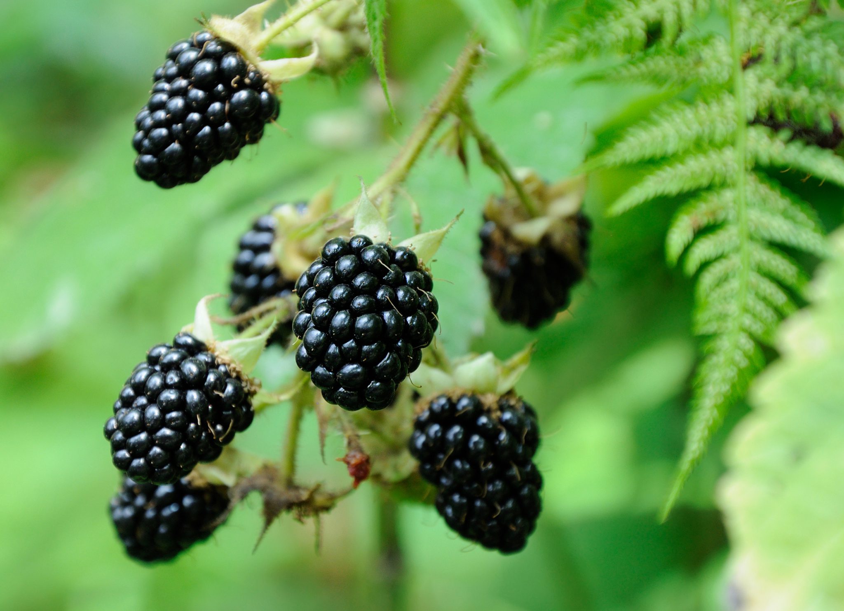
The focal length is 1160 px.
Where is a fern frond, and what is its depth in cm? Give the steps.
Pixel: (716, 396)
Edges: (663, 519), (744, 332)
Size in pixels = √((744 - 663)² + (519 - 332)²) = 204 px
True size ≈ 2.6 cm
Distance from the camera = focal length × true size / size in pixels = 1160 × 2.6 / 204 = 14.8 cm
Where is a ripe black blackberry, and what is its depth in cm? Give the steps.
Pixel: (364, 321)
Edges: (350, 409), (377, 243)
Size in pixels = √((377 - 350)² + (409 - 243)²) = 168 px
True size ≈ 2.0 cm
Distance from the camera = focal length × true size / size in pixels = 1160 × 2.0 / 168 = 13.8 cm
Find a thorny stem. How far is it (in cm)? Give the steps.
Pixel: (428, 122)
Edges: (342, 215), (480, 41)
Size in pixels = √((480 - 342)² + (215 - 41)²) = 222 px
True size ≈ 3.2 cm
Distance from the camera = focal length × true size / size in pixels = 1160 × 3.2 / 222 = 16.7 cm
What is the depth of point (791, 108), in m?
0.159
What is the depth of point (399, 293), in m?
0.142
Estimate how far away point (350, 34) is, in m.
0.186
